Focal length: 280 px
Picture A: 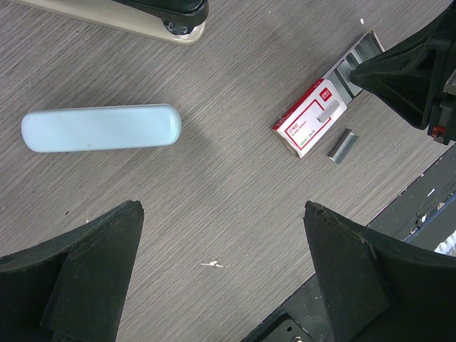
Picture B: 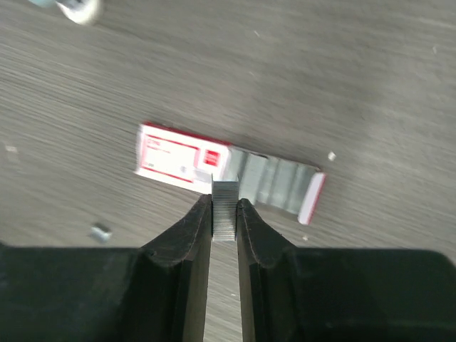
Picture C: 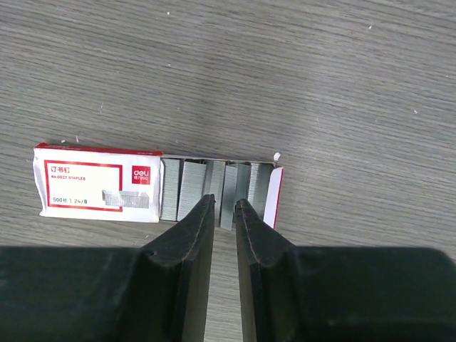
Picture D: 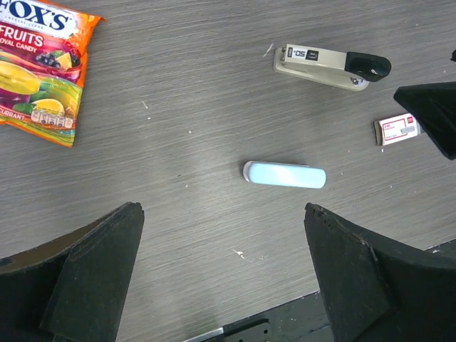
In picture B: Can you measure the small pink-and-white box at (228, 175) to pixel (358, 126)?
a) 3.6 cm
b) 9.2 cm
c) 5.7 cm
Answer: b) 9.2 cm
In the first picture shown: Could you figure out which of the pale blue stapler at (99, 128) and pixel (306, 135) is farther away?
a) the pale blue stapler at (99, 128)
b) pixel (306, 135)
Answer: b) pixel (306, 135)
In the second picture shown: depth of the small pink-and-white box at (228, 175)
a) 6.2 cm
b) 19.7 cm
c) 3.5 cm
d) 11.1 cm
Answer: b) 19.7 cm
